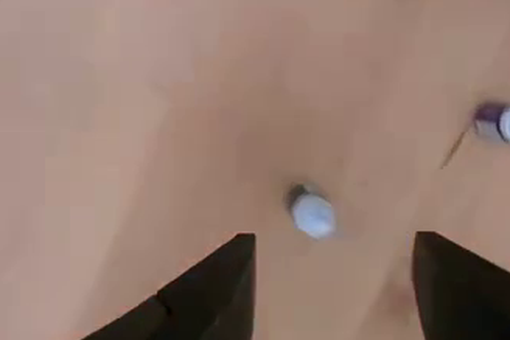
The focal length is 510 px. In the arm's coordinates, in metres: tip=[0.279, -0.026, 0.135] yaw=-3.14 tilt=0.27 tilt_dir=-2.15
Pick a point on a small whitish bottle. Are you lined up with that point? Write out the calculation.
Small whitish bottle: at (313, 213)
Spot straight below the gripper: (251, 170)
Error right in the picture ≈ 0.028 m
Error up in the picture ≈ -0.019 m
Picture right, in the arm's axes = (cos(yaw), sin(yaw)) = (cos(-3.14), sin(-3.14)) = (-1.000, -0.002)
Picture up, in the arm's axes = (-sin(yaw), cos(yaw)) = (0.002, -1.000)
Move = error right × picture right + error up × picture up = 0.028 × (-1.000, -0.002) + (-0.019) × (0.002, -1.000) = (-0.028, 0.019) m
Target = tip + move = (0.279, -0.026) + (-0.028, 0.019) = (0.251, -0.007) m
Distance to move = √((-0.028)² + 0.019²) = 0.034 m
Lined up (within 0.02 m)? 0.034 ≥ 0.02, so no
